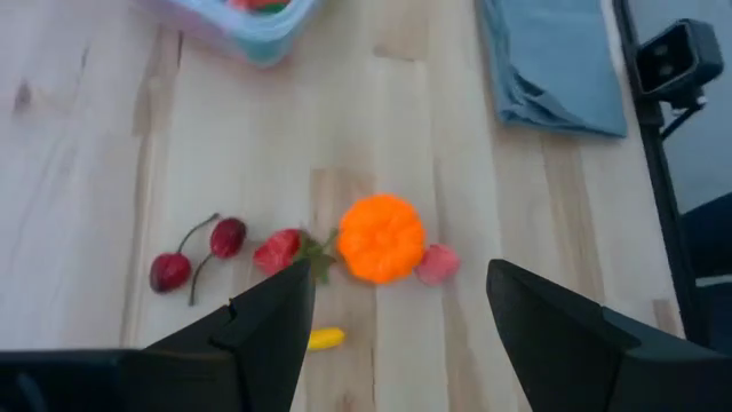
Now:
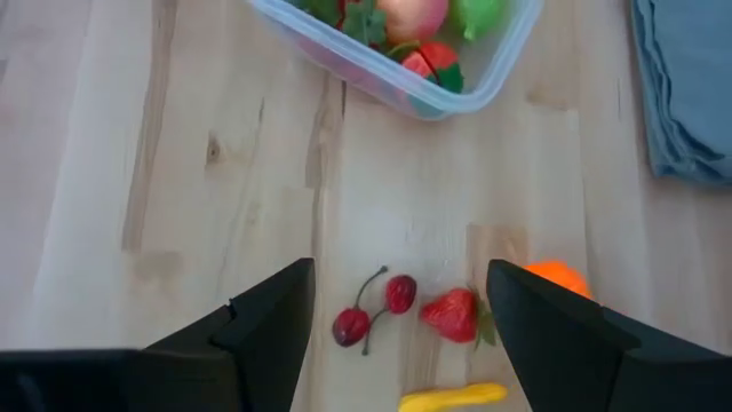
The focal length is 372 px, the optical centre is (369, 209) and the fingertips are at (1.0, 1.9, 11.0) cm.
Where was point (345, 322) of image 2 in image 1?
[159, 267]
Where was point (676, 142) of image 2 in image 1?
[512, 85]
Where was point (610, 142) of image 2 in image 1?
[458, 91]
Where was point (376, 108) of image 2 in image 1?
[214, 56]
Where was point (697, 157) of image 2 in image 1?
[526, 95]
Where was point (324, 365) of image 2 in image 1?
[142, 318]
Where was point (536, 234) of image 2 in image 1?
[381, 176]
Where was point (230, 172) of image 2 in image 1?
[43, 119]
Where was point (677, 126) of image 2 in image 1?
[512, 70]
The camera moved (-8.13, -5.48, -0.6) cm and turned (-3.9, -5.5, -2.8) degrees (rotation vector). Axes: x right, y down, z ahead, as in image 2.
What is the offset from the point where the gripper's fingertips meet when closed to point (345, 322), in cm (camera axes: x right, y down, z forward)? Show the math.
In image 1: (159, 267)
Lens distortion: small
With the camera's turn undone = (159, 267) rotated by (3.9, 5.5, 2.8) degrees = (203, 230)
Shift in x = 203 − 345 = -142 px
Pixels from centre = 203 − 369 = -166 px
Depth = (focal length × move right − pixels from centre × move ahead) ÷ shift = (372 × (-8.13) − (-166) × (-0.6)) ÷ (-142) = (-3024.36 − 99.6) ÷ (-142) = -3123.96 ÷ (-142) = 22.0 cm
Right of the camera = (x − centre x) × depth ÷ focal length = (345 − 369) × 22.0 ÷ 372 = -1.4 cm
Down from the camera = (y − centre y) × depth ÷ focal length = (322 − 209) × 22.0 ÷ 372 = 6.7 cm
From the fingertips = (right, down, depth) − fingertips = (-1.4, 6.7, 22.0) − (1.0, 1.9, 11.0) = (-2.4, 4.8, 11.0) cm
Between the fingers? no
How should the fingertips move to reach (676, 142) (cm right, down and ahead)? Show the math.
In image 1: (512, 85)
Lens distortion: small
With the camera's turn undone = (512, 85) rotated by (3.9, 5.5, 2.8) degrees = (566, 58)
Shift in x = 566 − 676 = -110 px
Pixels from centre = 566 − 369 = 197 px
Depth = (focal length × move right − pixels from centre × move ahead) ÷ shift = (372 × (-8.13) − 197 × (-0.6)) ÷ (-110) = (-3024.36 − (-118.2)) ÷ (-110) = -2906.16 ÷ (-110) = 26.4 cm
Right of the camera ≈ 22.2 cm
Down from the camera ≈ -4.8 cm
From the fingertips = (right, down, depth) − fingertips = (22.2, -4.8, 26.4) − (1.0, 1.9, 11.0) = (21.2, -6.7, 15.4) cm
Between the fingers? no
